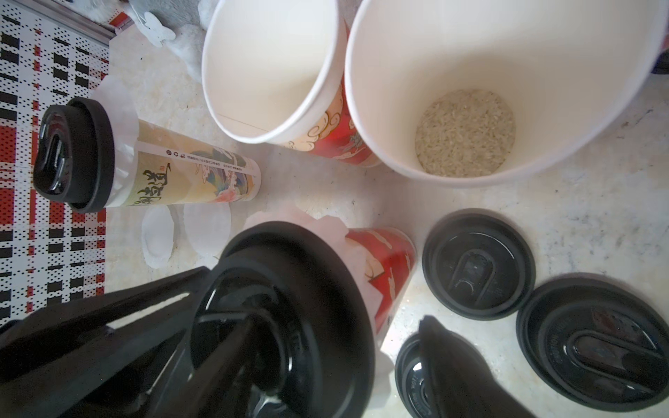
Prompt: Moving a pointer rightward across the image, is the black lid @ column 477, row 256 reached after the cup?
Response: Yes.

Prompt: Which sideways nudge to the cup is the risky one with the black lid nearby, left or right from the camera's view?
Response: Right.

